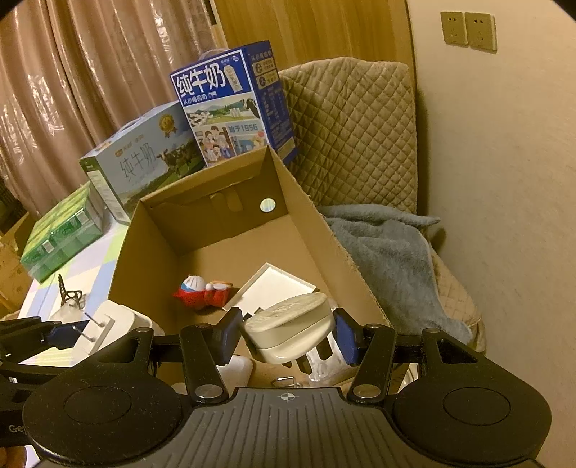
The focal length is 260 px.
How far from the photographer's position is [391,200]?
2.495 ft

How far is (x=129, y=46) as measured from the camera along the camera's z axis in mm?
912

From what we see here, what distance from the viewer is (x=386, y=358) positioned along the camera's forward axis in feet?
0.24

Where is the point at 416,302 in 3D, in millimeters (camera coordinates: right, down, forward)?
(306, 125, 579)

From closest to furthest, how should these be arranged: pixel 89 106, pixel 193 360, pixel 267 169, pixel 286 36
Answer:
pixel 193 360 → pixel 267 169 → pixel 286 36 → pixel 89 106

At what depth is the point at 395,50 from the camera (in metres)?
0.55

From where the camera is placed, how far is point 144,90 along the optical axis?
1107mm

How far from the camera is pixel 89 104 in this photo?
100.9 centimetres

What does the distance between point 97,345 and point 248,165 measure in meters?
0.30

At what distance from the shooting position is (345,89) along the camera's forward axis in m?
0.57

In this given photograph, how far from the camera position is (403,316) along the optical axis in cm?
56.3

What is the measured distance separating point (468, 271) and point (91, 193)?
1157 millimetres

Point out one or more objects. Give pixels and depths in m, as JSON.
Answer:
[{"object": "three-pin plug", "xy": [288, 331], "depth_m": 0.117}]

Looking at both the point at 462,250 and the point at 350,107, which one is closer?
the point at 350,107

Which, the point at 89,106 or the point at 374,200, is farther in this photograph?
the point at 89,106

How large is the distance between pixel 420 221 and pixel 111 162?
2.617 feet

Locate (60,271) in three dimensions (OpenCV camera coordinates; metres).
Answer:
(-0.602, 0.060, 0.525)

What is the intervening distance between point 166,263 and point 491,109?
714 millimetres
